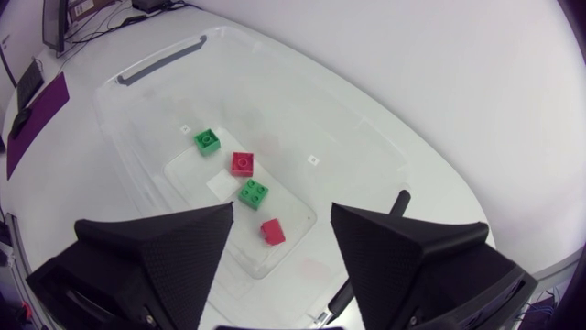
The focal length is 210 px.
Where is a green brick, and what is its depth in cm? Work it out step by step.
Pixel: (253, 192)
Edge pixels: (246, 203), (259, 183)
Size in pixels = sqrt((259 - 246)^2 + (203 - 183)^2) = 24 px
True size: about 3.4 cm
Depth = focal length * true size / size in pixels = 210 * 3.4 / 24 = 29.8 cm
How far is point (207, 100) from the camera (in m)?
0.384
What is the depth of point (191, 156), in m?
0.317
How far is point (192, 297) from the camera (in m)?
0.063
